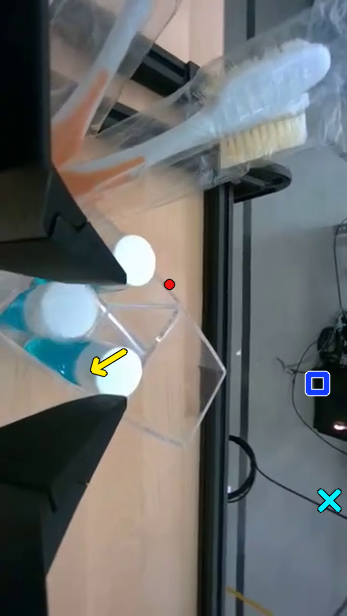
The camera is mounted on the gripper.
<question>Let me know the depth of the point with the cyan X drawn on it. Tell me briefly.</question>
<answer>7.7 feet, roughly.</answer>
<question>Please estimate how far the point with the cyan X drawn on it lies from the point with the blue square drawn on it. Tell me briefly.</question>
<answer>Estimated: 3.2 feet.</answer>
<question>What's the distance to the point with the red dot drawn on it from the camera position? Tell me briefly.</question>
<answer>The depth is 0.9 feet.</answer>
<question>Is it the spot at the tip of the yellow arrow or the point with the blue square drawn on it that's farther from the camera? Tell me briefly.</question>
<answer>The point with the blue square drawn on it is further away.</answer>
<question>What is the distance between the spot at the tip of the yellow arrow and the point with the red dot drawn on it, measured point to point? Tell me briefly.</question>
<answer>Somewhere around 0.5 feet.</answer>
